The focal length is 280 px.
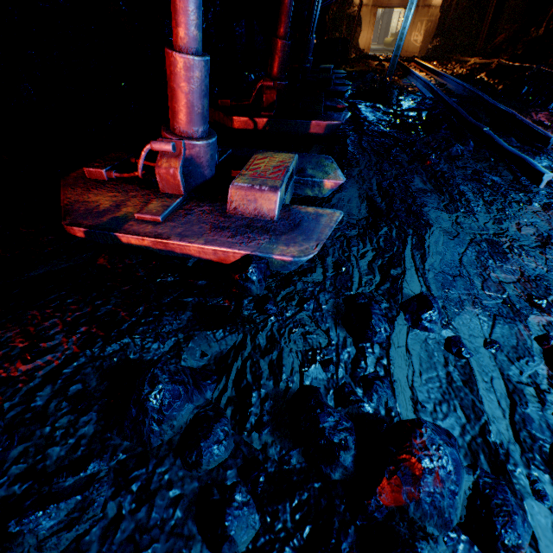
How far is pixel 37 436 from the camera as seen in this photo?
32.7 inches

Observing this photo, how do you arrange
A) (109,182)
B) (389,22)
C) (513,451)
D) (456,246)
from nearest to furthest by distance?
(513,451) < (456,246) < (109,182) < (389,22)

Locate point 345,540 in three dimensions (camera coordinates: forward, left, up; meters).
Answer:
(0.74, -0.18, -0.70)

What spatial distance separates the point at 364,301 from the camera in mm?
1359

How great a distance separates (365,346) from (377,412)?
0.27 m

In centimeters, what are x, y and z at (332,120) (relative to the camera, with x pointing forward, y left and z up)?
(375, -76, 212)

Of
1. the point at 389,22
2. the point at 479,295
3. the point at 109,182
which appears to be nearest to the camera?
the point at 479,295

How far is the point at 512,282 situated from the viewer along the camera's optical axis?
1641 millimetres

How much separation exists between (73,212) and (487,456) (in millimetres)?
2470

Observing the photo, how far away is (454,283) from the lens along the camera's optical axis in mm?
1600

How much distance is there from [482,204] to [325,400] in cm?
232

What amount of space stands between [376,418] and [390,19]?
49576 millimetres

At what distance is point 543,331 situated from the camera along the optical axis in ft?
4.50

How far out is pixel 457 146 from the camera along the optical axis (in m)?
3.28

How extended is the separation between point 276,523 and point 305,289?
94cm

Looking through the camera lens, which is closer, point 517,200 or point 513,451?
point 513,451

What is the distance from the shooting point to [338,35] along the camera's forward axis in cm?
1577

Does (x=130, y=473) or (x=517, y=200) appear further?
(x=517, y=200)

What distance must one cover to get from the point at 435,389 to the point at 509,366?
1.33 feet

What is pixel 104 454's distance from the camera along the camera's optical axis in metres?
0.84

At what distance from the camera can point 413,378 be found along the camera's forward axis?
117 centimetres

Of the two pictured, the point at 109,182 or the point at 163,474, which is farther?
the point at 109,182

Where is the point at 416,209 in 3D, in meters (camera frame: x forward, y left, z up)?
(2.21, -1.11, 0.53)
